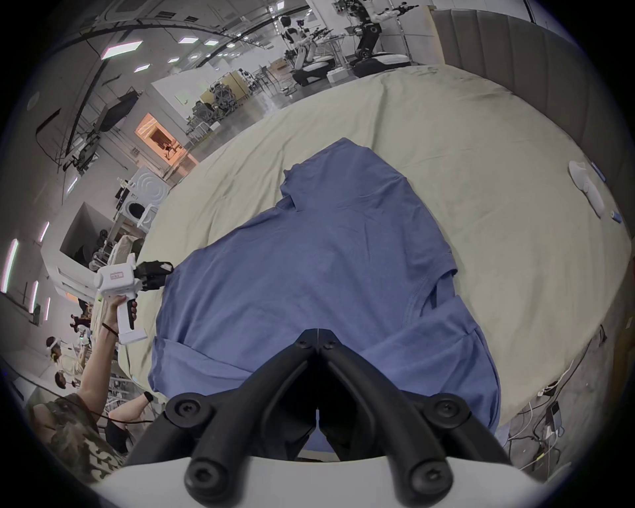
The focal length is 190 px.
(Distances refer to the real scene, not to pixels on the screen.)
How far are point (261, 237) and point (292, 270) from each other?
11.6cm

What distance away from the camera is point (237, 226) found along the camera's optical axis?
1.249ft

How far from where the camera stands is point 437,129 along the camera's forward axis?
0.286 m

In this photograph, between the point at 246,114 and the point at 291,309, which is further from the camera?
the point at 246,114

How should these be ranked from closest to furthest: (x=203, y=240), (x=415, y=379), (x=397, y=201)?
(x=415, y=379), (x=397, y=201), (x=203, y=240)

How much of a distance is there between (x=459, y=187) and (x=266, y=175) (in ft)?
1.355

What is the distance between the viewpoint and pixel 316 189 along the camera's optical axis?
0.321 m

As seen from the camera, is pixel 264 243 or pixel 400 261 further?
pixel 264 243

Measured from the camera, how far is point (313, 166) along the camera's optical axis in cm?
34.9

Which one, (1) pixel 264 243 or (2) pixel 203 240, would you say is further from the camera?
(2) pixel 203 240

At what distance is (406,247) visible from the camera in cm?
20.9

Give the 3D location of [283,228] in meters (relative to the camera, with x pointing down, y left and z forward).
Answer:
(-0.045, 0.056, 0.313)

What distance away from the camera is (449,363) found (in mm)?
134

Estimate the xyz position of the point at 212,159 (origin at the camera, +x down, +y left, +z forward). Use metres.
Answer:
(-0.499, 0.549, 0.808)

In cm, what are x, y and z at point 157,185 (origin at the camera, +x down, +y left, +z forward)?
(-104.4, 239.8, 203.5)

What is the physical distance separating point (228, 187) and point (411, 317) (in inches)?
22.10

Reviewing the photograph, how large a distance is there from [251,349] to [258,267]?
0.130 metres

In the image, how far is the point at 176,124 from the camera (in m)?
4.259

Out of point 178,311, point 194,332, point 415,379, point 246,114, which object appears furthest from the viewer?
point 246,114

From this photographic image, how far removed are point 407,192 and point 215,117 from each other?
22.389 ft

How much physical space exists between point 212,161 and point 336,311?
0.948 m

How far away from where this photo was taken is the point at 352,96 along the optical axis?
51.0 centimetres

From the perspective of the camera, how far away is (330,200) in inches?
11.65
